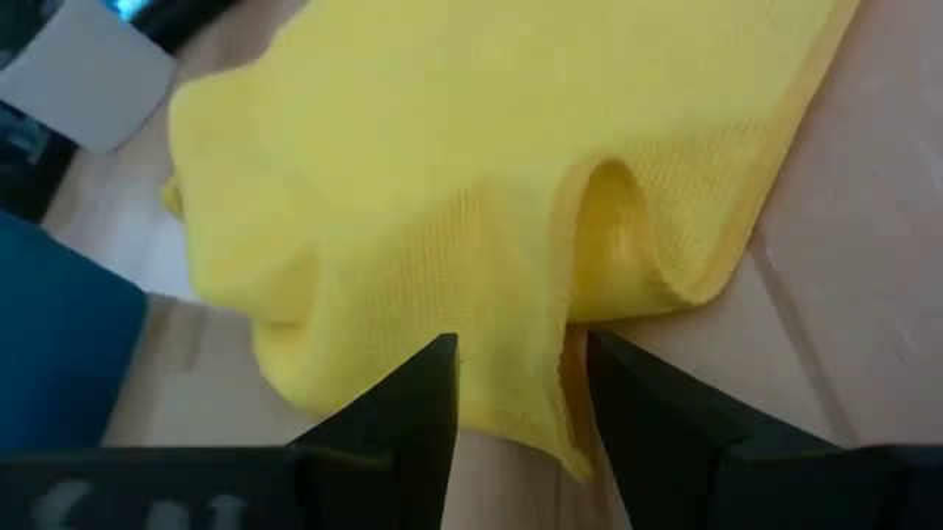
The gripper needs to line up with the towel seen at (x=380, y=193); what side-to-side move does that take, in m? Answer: Left by 0.043 meters.
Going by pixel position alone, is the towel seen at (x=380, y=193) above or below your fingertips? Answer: Above.
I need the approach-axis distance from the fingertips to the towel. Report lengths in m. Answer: 0.067 meters.
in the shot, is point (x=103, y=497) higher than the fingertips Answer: No.
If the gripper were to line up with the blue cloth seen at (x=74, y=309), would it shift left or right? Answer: Left.
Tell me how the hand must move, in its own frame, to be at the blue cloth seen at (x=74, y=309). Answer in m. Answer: Left by 0.185 meters / down by 0.031 meters / forward by 0.090 meters.
